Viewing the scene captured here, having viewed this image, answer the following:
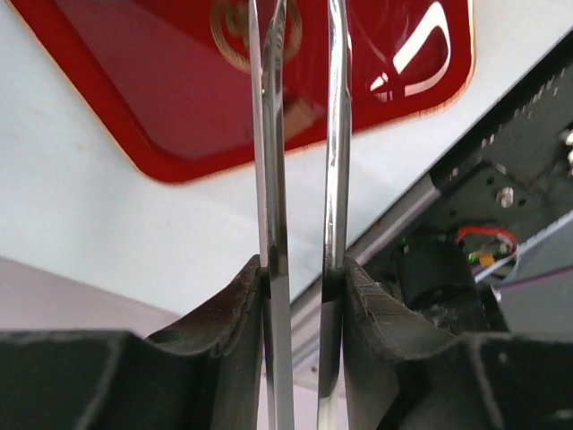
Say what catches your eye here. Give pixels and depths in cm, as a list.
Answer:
- red tray [152, 98]: 27.5 cm

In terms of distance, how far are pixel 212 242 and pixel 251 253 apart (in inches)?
1.49

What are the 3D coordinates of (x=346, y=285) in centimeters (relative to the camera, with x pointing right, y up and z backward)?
(1.7, -2.0, -10.9)

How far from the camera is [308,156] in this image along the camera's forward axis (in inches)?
11.79

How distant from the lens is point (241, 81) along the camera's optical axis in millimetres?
262

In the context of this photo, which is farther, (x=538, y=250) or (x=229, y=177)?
(x=538, y=250)

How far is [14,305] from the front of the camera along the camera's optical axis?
0.435 m

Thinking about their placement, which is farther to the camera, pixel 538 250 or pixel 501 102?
pixel 538 250

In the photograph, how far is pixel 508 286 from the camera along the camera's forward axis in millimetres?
388

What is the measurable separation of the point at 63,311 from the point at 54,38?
330 mm

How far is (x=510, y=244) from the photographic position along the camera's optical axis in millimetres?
337

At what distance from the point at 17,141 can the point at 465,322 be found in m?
0.349

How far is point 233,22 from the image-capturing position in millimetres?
235

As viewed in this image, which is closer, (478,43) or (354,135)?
(478,43)

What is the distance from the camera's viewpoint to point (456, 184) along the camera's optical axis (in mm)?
309

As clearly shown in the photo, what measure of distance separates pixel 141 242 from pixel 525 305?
41.2 cm

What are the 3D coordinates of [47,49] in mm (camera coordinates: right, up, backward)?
(-140, 97, -234)

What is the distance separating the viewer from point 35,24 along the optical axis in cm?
22.8
